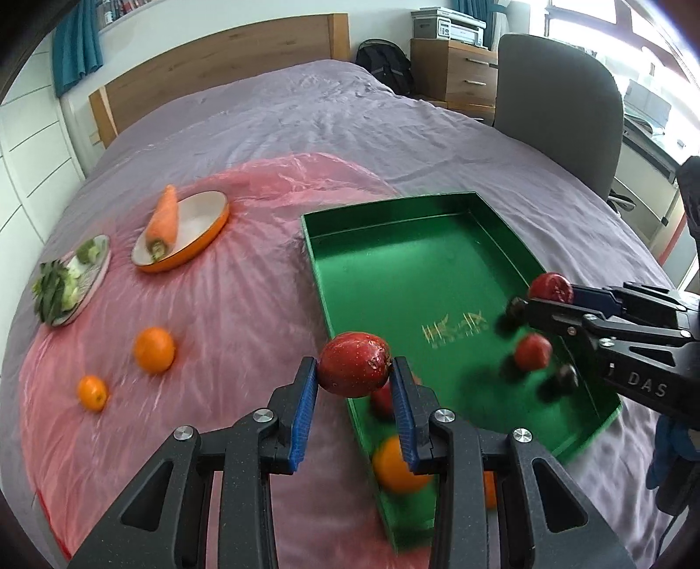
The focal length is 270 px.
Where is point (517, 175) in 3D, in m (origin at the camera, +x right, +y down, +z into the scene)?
(0.303, -0.221, 0.388)

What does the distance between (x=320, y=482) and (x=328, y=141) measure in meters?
0.563

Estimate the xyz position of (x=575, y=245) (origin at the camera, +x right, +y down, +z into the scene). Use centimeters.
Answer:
(30.9, -7.0, 27.0)

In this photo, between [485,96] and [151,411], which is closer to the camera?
[151,411]

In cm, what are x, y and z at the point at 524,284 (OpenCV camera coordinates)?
(18.5, -1.2, 24.4)

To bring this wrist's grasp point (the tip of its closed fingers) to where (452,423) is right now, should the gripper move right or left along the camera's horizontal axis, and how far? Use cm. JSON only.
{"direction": "right", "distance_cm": 3.1}

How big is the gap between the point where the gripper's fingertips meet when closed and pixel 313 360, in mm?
24

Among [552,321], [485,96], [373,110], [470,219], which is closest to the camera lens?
[552,321]

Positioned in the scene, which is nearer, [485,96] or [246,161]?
[246,161]

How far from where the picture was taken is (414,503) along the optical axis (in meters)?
0.136

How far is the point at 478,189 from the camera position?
35.4 cm

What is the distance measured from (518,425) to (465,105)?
1.763 meters

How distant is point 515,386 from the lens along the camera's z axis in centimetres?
18.1

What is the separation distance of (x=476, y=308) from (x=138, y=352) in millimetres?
320

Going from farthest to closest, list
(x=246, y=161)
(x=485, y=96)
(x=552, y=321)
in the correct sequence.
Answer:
(x=485, y=96) > (x=246, y=161) > (x=552, y=321)

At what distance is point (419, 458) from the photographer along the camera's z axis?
2.53 inches

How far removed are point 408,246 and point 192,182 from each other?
42.7cm

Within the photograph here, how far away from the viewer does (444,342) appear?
0.210 m

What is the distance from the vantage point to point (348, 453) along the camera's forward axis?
0.159 meters

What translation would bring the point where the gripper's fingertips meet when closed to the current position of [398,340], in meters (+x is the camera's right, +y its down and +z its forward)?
(0.038, 0.001, 0.083)

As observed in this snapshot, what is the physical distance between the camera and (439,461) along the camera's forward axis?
0.210 feet

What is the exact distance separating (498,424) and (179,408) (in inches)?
10.09

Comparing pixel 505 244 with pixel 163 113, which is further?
pixel 163 113

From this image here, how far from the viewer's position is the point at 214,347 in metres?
0.209

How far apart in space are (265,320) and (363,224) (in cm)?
15.2

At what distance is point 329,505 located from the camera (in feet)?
0.445

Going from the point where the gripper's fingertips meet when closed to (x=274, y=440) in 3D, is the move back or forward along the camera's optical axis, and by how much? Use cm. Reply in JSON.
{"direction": "back", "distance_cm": 5.9}
